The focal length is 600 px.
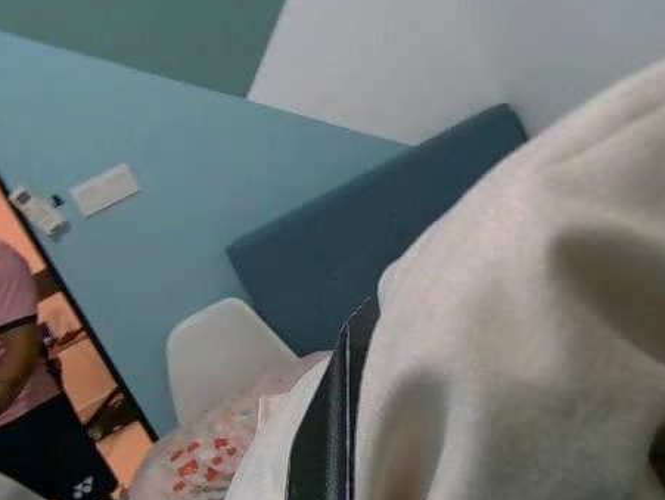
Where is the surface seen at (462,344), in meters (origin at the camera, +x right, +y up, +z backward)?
(0.014, -0.010, -0.062)

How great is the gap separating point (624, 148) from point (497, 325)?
0.96 inches

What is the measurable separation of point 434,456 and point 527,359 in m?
0.014

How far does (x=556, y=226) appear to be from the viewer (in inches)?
2.42

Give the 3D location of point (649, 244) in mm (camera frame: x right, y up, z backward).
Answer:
(33, 1, -61)

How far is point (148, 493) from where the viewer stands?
122.0cm

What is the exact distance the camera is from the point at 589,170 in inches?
2.54

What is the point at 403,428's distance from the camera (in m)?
0.065

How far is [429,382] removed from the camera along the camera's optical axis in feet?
0.206

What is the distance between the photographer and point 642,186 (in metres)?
0.063

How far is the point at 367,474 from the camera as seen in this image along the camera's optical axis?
6.6 centimetres

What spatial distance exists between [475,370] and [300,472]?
2.7cm

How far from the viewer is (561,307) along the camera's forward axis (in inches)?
2.40

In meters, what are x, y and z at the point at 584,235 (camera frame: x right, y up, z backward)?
(0.026, 0.002, -0.061)

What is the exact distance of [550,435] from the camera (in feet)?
0.195
